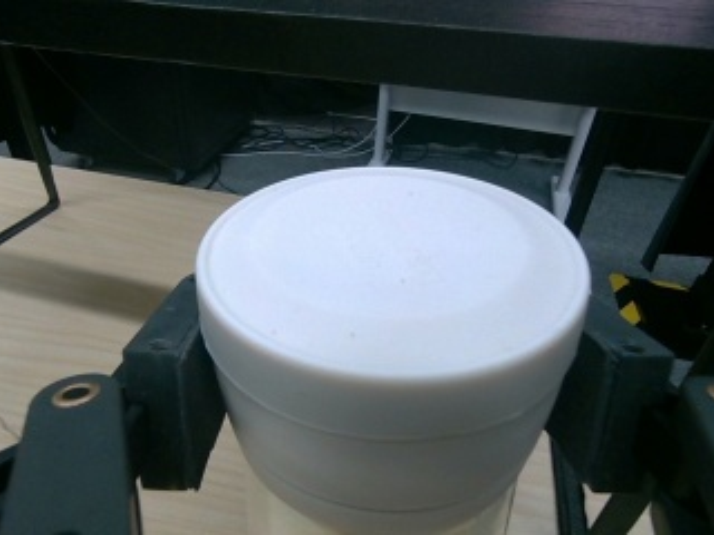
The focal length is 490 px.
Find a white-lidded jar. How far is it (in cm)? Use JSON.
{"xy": [393, 279], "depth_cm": 6.9}
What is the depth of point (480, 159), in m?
2.281
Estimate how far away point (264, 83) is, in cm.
227.9
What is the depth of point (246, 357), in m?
0.063
